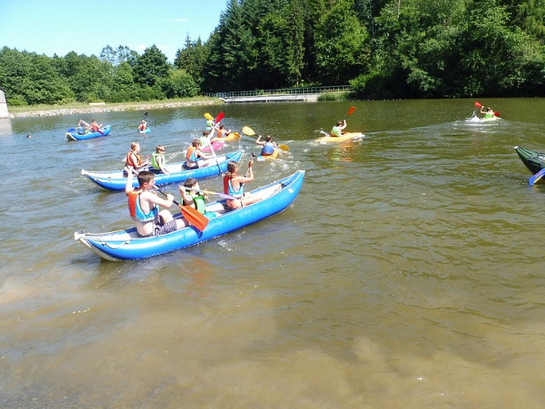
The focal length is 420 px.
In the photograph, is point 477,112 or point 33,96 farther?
point 33,96

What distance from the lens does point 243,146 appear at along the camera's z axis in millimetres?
20874

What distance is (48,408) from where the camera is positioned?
4.30 m

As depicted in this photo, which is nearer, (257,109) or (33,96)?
(257,109)

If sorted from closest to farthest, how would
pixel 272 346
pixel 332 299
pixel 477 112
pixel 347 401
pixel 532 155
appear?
pixel 347 401
pixel 272 346
pixel 332 299
pixel 532 155
pixel 477 112

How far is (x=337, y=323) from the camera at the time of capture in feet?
17.8

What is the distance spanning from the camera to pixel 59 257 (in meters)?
8.07

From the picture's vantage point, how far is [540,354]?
462cm

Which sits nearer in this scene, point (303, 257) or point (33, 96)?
point (303, 257)

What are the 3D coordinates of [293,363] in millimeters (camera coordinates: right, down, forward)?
(239, 1795, 4716)

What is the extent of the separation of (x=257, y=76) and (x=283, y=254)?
69.3m

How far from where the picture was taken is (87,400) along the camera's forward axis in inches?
172

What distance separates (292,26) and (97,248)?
6649 cm

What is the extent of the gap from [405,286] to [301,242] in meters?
2.43

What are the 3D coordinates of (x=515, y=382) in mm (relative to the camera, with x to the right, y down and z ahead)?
(2486, 1823, 4237)

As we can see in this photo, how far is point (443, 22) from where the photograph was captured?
46.5 metres

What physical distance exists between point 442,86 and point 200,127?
27465mm

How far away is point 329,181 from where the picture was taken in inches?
501

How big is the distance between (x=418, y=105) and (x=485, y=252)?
105 ft

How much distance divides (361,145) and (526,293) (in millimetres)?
13052

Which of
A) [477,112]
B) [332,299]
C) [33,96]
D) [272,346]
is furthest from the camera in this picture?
[33,96]

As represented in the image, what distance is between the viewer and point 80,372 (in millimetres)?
4829

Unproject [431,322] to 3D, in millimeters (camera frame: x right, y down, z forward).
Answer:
(2029, 1509, 5315)
